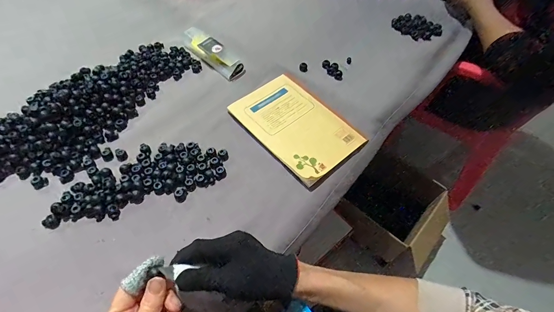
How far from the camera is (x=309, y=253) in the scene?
861 mm

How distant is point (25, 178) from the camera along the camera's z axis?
0.435 metres

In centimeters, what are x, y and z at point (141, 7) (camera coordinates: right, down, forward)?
(-32.3, -35.3, 70.6)

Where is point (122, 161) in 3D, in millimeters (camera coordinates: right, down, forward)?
(-242, 9, 463)

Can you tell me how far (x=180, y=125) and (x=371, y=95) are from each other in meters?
0.643

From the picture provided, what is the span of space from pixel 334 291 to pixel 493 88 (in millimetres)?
603

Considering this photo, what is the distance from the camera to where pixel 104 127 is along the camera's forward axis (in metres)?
0.486

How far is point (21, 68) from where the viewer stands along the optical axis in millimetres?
586

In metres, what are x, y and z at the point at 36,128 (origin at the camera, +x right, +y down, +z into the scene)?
(-0.367, -0.043, 0.452)

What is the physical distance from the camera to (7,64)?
587 mm

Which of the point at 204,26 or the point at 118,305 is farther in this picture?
the point at 204,26

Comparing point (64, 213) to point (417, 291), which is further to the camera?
point (64, 213)

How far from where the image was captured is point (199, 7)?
707 millimetres

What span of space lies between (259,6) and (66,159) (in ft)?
1.726

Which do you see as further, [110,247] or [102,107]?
[102,107]

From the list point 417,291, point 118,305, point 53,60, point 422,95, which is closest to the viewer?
point 118,305

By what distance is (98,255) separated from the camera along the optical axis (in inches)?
14.96

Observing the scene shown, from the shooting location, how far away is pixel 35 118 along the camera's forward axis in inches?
17.92

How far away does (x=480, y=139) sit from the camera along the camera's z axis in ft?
2.233

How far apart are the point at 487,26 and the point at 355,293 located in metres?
0.667

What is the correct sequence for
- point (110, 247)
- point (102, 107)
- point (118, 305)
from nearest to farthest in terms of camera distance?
point (118, 305), point (110, 247), point (102, 107)

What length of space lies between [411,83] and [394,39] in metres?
0.116

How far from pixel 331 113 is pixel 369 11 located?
41.6 centimetres
